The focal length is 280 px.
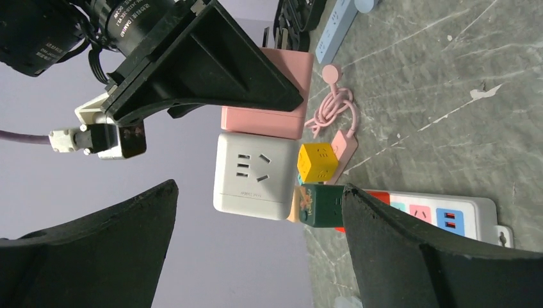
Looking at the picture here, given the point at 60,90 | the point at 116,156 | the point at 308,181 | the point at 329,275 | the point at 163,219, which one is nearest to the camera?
the point at 163,219

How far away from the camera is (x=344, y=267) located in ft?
1.892

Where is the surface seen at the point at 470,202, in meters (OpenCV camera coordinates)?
(0.203, 0.047, 0.277)

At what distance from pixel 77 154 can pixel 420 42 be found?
793mm

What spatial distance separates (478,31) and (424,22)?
8.3 cm

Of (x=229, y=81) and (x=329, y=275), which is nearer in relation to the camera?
(x=229, y=81)

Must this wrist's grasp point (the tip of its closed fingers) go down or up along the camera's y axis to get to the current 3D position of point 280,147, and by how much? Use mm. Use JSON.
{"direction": "up", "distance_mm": 23}

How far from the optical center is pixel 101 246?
0.082m

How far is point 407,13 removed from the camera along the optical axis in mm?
391

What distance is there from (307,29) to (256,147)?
586mm

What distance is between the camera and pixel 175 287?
671 millimetres

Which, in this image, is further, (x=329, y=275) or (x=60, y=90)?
(x=60, y=90)

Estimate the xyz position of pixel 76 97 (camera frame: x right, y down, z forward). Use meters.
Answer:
(-0.521, -0.155, 0.733)

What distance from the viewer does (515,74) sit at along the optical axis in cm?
26.2

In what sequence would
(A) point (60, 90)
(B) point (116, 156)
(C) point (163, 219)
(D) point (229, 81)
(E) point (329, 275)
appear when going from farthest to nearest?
(A) point (60, 90) → (E) point (329, 275) → (B) point (116, 156) → (D) point (229, 81) → (C) point (163, 219)

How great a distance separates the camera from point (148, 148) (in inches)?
29.83

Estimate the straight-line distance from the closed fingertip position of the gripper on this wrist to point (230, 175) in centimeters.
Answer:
4.9

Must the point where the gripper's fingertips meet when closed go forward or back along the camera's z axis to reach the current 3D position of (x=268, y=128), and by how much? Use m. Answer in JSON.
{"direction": "forward", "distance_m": 0.044}

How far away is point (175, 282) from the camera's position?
26.57 inches

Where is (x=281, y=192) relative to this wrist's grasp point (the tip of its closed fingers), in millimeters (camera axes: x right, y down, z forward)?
(13, 8, 41)

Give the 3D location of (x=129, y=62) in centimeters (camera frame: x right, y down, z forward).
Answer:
(-9.2, -6.1, 18.0)

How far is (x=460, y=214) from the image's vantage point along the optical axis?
28.7 centimetres

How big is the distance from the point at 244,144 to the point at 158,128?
0.667 meters

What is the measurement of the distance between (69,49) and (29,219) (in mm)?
637

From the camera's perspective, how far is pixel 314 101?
701mm

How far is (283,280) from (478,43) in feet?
2.183

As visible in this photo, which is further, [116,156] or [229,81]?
[116,156]
